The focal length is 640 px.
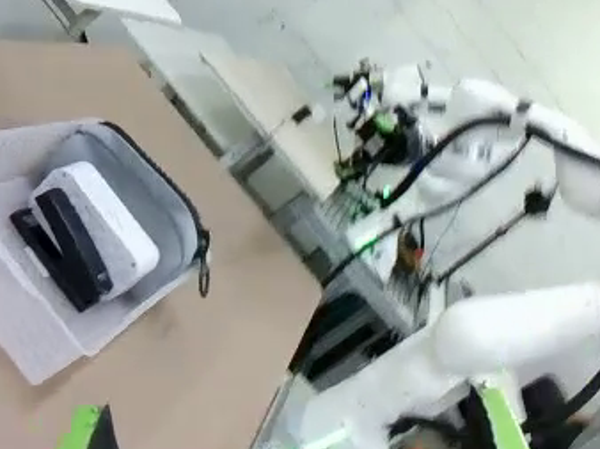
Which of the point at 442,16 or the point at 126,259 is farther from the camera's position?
the point at 442,16

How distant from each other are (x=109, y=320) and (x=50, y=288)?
0.222 ft

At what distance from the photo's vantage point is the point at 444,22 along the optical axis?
2.847 metres

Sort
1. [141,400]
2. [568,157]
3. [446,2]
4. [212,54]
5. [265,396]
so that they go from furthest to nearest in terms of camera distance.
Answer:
1. [446,2]
2. [212,54]
3. [568,157]
4. [265,396]
5. [141,400]

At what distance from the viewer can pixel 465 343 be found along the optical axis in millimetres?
864

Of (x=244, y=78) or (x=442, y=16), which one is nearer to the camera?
(x=244, y=78)

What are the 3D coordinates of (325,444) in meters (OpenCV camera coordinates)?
(0.043, 0.345, 0.965)

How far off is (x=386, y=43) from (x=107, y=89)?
7.126 feet

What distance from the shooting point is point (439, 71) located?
289.0cm

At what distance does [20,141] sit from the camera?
55.9 centimetres

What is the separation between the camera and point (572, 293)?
850 millimetres

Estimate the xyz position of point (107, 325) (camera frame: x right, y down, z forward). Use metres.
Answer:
(-0.185, 0.097, 0.592)

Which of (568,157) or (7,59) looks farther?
(568,157)

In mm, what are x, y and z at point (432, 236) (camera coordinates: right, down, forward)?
(618, 56, 2945)

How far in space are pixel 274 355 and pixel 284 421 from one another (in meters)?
0.200

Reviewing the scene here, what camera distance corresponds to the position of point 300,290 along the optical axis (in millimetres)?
1059

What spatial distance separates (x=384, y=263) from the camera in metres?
1.951

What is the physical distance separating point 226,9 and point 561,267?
6.912 ft

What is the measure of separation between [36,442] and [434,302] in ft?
5.881

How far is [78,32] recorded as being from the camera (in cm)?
123.9

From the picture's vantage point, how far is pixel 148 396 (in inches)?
22.96

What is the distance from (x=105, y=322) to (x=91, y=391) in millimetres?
85

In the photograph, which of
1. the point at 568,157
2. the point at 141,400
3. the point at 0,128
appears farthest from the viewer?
the point at 568,157
